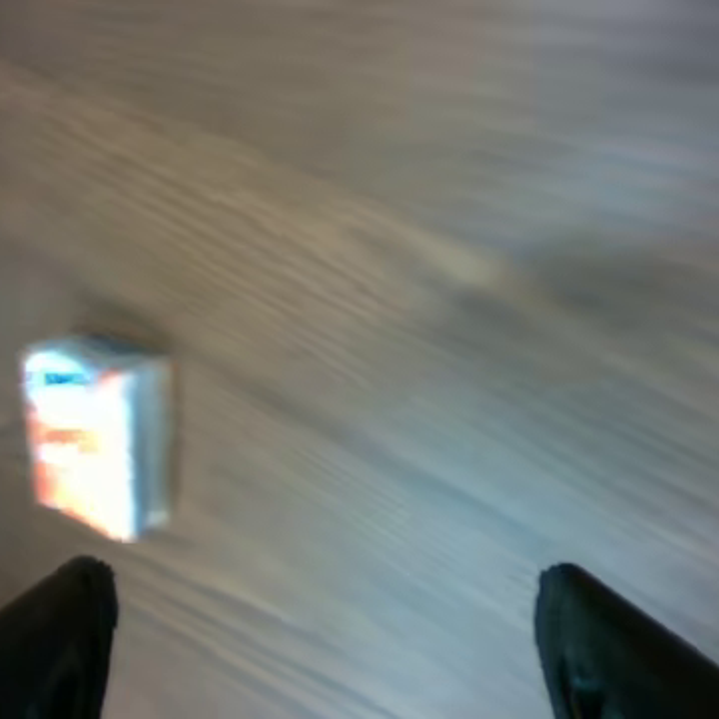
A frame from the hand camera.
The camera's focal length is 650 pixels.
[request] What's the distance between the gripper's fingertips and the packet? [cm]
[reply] about 17.0 centimeters
